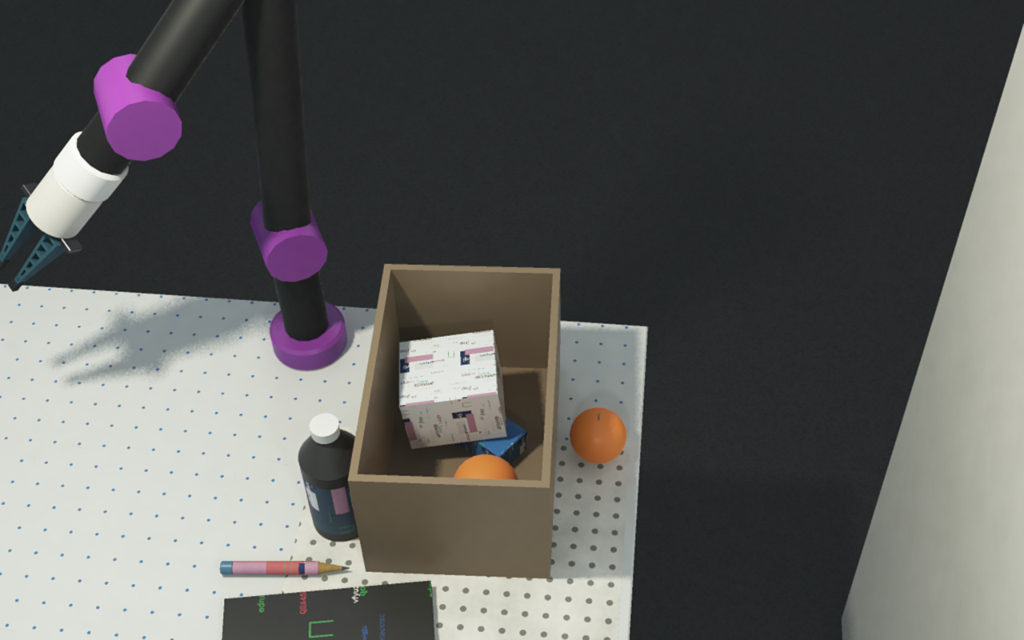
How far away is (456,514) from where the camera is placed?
1387 mm

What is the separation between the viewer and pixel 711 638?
7.135ft

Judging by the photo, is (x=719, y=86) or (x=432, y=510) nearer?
(x=432, y=510)

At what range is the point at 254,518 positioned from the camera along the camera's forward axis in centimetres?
153.0

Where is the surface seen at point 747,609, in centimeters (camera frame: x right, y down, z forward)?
(38.1, 46.8, 220.9)

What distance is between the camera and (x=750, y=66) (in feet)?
10.334

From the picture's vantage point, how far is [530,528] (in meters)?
1.397

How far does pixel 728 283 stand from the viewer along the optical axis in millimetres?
2692

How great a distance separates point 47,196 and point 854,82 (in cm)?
217.7

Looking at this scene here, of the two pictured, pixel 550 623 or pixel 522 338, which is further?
pixel 522 338

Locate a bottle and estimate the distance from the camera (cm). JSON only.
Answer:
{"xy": [329, 478], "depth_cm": 141.9}

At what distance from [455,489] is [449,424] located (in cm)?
17.7

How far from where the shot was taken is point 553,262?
8.996ft

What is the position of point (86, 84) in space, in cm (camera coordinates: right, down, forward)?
(-98.7, -54.6, 316.4)

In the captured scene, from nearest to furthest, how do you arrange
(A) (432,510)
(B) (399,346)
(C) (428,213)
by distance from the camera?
(A) (432,510) → (B) (399,346) → (C) (428,213)

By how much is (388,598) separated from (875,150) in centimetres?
187.6

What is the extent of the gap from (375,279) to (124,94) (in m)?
1.452

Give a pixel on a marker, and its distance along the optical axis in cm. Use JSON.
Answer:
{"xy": [277, 568], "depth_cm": 146.9}

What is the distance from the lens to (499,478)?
1463 mm
